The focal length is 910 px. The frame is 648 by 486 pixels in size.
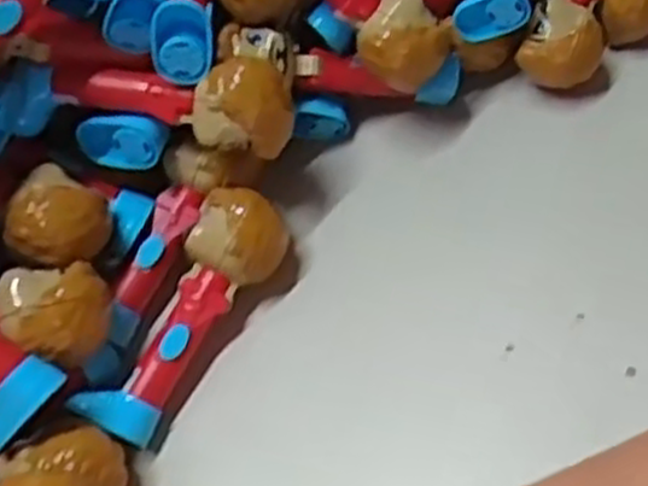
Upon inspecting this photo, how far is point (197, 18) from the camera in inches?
16.12

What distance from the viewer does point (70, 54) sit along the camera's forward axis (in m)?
0.438

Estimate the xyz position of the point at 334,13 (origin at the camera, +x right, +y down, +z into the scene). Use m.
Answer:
(0.006, -0.112, 0.445)

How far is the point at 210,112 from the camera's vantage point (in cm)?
41.8

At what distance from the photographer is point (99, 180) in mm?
459

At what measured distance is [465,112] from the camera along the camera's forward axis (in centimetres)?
48.9

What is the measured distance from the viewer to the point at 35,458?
0.382m

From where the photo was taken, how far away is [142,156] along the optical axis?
0.444 m

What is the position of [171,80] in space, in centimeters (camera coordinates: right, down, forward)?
(-6.7, -7.4, 42.4)

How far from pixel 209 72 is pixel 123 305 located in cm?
11.4

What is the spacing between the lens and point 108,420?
40.5 centimetres

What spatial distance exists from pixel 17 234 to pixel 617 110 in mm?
308

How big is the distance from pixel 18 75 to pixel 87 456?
0.169 meters

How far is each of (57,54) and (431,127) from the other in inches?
7.41

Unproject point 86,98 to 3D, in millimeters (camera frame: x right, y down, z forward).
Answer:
(-107, -67, 441)

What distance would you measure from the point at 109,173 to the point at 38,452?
0.138 metres

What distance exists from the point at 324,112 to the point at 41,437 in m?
0.201

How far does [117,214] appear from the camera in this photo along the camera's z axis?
451 mm
